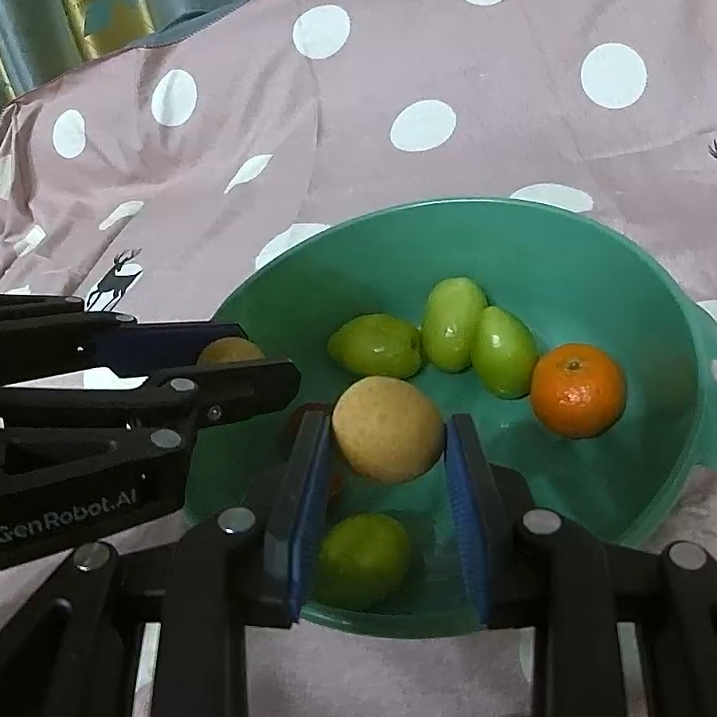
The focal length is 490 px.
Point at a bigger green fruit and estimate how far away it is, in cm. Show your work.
Position in the image: (454, 304)
Edges: (438, 367), (464, 277)
Apparent span = sqrt((464 - 438)^2 + (367 - 277)^2) = 94 px
Actual span: about 4.9 cm
Distance from the camera = focal length * actual span / apparent span = 490 * 4.9 / 94 = 25.5 cm
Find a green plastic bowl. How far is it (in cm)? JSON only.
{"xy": [570, 276], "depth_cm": 22.8}
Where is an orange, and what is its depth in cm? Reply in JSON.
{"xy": [578, 383], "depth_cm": 19.6}
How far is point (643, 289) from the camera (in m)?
0.183
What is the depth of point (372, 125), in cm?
49.5
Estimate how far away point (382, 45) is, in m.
0.492
